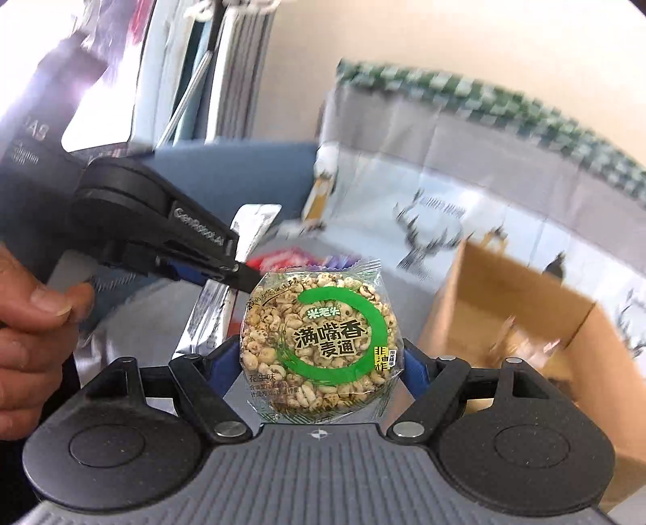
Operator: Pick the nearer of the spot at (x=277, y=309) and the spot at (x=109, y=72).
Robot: The spot at (x=277, y=309).
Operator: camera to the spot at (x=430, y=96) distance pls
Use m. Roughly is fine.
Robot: Approximately 0.60 m.
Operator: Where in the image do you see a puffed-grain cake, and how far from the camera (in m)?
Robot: (x=320, y=344), 0.12 m
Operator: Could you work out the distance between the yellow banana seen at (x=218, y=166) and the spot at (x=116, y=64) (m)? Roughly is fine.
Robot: Not in this picture.
